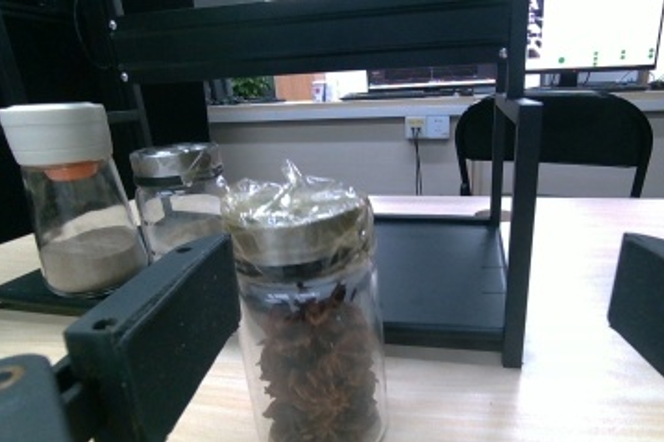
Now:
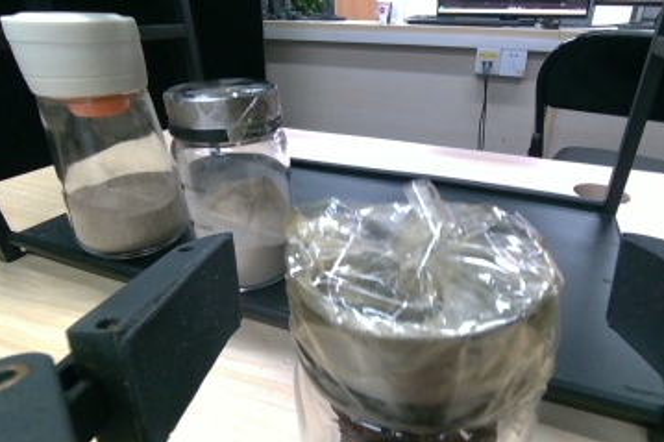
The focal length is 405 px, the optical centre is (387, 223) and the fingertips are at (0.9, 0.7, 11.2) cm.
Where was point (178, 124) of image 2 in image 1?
[142, 175]
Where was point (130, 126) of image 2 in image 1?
[97, 188]
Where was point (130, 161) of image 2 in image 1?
[95, 219]
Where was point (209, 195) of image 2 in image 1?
[166, 235]
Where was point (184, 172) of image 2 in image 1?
[145, 213]
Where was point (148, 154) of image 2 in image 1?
[112, 209]
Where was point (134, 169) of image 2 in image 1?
[98, 225]
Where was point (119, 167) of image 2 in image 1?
[86, 224]
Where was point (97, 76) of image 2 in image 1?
[71, 148]
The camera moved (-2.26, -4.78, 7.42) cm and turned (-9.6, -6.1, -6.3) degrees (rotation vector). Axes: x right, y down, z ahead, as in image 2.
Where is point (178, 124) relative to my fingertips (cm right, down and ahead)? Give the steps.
Match in image 1: (142, 175)
Lens distortion: small
Without the rotation = (142, 175) rotated by (9.6, 6.1, 6.3) degrees = (200, 85)
Disparity in y = 85 − 124 = -39 px
Pixels from centre = 85 − 223 = -138 px
Depth = (focal length × move down − pixels from centre × move ahead) / disparity = (405 × (-4.78) − (-138) × 7.42) / (-39) = (-1935.9 − (-1023.96)) / (-39) = -911.94 / (-39) = 23.4 cm
Right of the camera = (x − centre x) × depth / focal length = (178 − 387) × 23.4 / 405 = -12.1 cm
Down from the camera = (y − centre y) × depth / focal length = (124 − 223) × 23.4 / 405 = -5.7 cm
Offset = (right, down, depth) − fingertips = (-12.1, -5.7, 23.4) − (0.9, 0.7, 11.2) = (-13.0, -6.4, 12.2) cm
Between the fingers? no
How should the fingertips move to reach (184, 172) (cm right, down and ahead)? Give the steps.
Match in image 1: (145, 213)
Lens distortion: small
Without the rotation = (145, 213) rotated by (9.6, 6.1, 6.3) degrees = (202, 123)
Disparity in y = 123 − 172 = -49 px
Pixels from centre = 123 − 223 = -100 px
Depth = (focal length × move down − pixels from centre × move ahead) / disparity = (405 × (-4.78) − (-100) × 7.42) / (-49) = (-1935.9 − (-742)) / (-49) = -1193.9 / (-49) = 24.4 cm
Right of the camera = (x − centre x) × depth / focal length = (184 − 387) × 24.4 / 405 = -12.2 cm
Down from the camera = (y − centre y) × depth / focal length = (172 − 223) × 24.4 / 405 = -3.1 cm
Offset = (right, down, depth) − fingertips = (-12.2, -3.1, 24.4) − (0.9, 0.7, 11.2) = (-13.1, -3.8, 13.2) cm
Between the fingers? no
